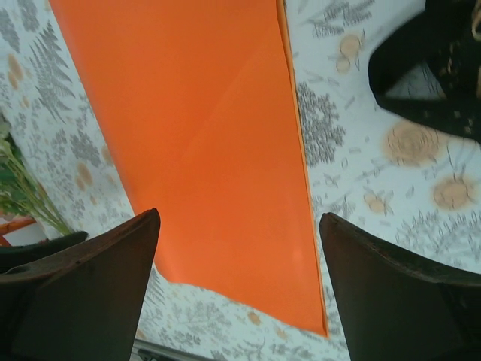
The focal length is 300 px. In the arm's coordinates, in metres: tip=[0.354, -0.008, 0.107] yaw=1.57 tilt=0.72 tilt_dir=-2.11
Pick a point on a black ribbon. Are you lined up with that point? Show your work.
Black ribbon: pixel (433, 72)
Going straight down, the gripper lands at: (319, 154)
Error right in the picture ≈ 0.056 m
Error up in the picture ≈ 0.063 m
Picture right, in the arm's axes = (cos(yaw), sin(yaw)) = (cos(1.57), sin(1.57)) = (0.001, 1.000)
Picture up, in the arm's axes = (-sin(yaw), cos(yaw)) = (-1.000, 0.001)
Move = error right × picture right + error up × picture up = 0.056 × (0.001, 1.000) + 0.063 × (-1.000, 0.001) = (-0.063, 0.056) m
New position = tip + move = (0.354, -0.008) + (-0.063, 0.056) = (0.291, 0.048) m
Distance to move = √((-0.063)² + 0.056²) = 0.084 m
Lined up (within 0.02 m)? 0.084 ≥ 0.02, so no
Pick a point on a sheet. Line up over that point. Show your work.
Sheet: pixel (203, 128)
Going straight down, the gripper lands at: (319, 154)
Error right in the picture ≈ -0.112 m
Error up in the picture ≈ -0.004 m
Picture right, in the arm's axes = (cos(yaw), sin(yaw)) = (cos(1.57), sin(1.57)) = (0.001, 1.000)
Picture up, in the arm's axes = (-sin(yaw), cos(yaw)) = (-1.000, 0.001)
Move = error right × picture right + error up × picture up = -0.112 × (0.001, 1.000) + (-0.004) × (-1.000, 0.001) = (0.004, -0.112) m
New position = tip + move = (0.354, -0.008) + (0.004, -0.112) = (0.358, -0.120) m
Distance to move = √(0.004² + (-0.112)²) = 0.112 m
Lined up to begin with (within 0.02 m)? 0.112 ≥ 0.02, so no
